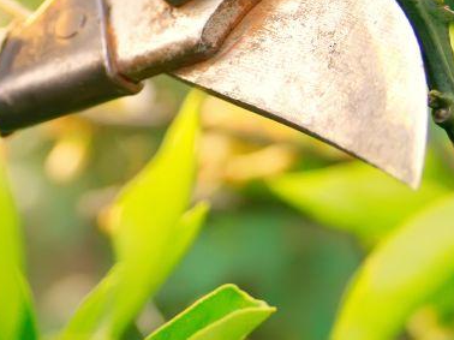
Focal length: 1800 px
straight-line distance the shear blade at (330, 66) to pixel (286, 99) (centimeters): 1
pixel (378, 213) to pixel (287, 65) dist (centimeters): 10
sensor-to-shear blade at (330, 66) distance (centimeters): 34
